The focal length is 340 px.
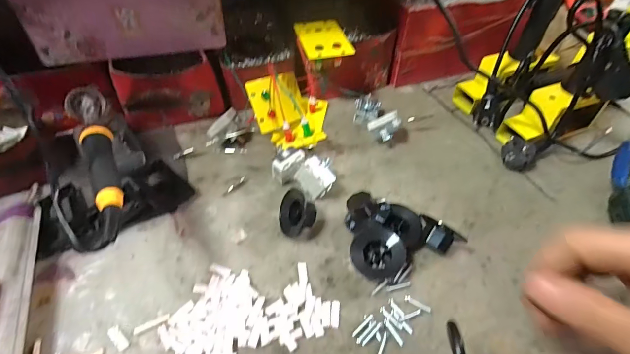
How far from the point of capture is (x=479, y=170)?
41.3 centimetres

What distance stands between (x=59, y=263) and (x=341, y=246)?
0.27m

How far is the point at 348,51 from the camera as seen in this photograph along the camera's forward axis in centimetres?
42.5

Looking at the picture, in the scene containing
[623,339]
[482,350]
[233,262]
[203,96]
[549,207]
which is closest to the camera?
[623,339]

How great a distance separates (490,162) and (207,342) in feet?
1.21

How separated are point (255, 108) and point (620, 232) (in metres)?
0.33

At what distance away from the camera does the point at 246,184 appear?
0.39m

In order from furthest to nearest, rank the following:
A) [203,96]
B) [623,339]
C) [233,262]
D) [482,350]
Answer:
[203,96] → [233,262] → [482,350] → [623,339]

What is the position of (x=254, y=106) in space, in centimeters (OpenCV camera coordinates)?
(-6.9, -8.1, 39.3)

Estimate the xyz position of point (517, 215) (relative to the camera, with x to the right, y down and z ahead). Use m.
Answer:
(0.216, 0.041, 0.364)

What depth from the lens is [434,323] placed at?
28.8 centimetres

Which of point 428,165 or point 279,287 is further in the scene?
point 428,165

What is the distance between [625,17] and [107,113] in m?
0.60

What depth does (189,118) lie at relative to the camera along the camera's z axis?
18.50 inches

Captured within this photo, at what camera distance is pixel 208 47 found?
42.7 cm

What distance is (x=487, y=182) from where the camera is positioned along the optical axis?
397 mm

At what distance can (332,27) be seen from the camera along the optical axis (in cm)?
46.9

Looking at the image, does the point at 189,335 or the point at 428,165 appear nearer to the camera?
the point at 189,335

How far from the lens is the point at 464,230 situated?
1.168 ft

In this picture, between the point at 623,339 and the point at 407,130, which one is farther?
the point at 407,130

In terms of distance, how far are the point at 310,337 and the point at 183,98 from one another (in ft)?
1.04

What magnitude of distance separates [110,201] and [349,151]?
0.900 feet

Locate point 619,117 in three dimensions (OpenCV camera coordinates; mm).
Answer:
(442, -86, 495)
